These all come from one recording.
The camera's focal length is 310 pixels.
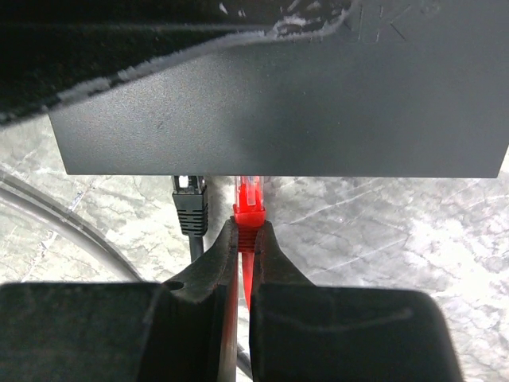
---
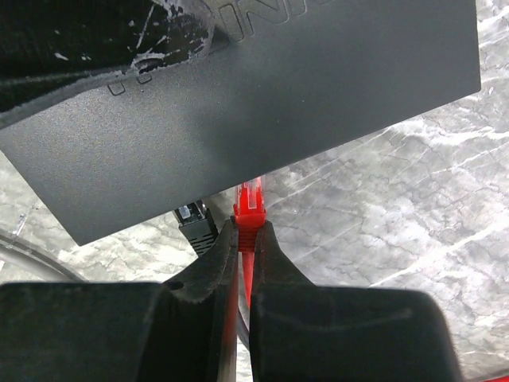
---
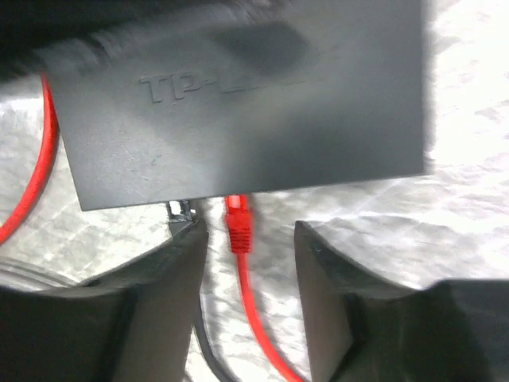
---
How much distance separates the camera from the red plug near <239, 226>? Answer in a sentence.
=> The depth is 15.3 cm.
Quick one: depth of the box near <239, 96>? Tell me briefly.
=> 13.0 cm, roughly.
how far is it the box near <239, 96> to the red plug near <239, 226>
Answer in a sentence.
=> They're about 6.1 cm apart.
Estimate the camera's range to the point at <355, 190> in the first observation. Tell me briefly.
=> Estimated at 14.3 cm.
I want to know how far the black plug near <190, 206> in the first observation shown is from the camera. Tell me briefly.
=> 13.2 cm.
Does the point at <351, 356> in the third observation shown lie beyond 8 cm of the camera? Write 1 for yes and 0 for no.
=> 0
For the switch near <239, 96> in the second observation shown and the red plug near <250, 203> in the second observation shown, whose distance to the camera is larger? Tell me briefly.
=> The red plug.
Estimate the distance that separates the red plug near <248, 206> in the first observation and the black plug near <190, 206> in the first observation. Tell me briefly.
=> 2.4 cm or so.
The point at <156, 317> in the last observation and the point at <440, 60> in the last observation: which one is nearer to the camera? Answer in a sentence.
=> The point at <156, 317> in the last observation is the nearer one.
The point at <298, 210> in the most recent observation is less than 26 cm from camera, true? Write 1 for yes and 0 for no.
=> 1
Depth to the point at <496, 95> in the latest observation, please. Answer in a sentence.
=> That's 14.6 cm.
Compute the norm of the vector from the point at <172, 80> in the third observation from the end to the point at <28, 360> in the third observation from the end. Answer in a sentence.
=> My estimate is 8.5 cm.
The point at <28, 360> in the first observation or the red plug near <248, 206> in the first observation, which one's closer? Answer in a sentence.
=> The point at <28, 360> in the first observation is in front.
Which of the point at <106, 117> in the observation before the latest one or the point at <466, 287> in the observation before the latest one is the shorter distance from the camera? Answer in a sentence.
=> The point at <106, 117> in the observation before the latest one is nearer the lens.
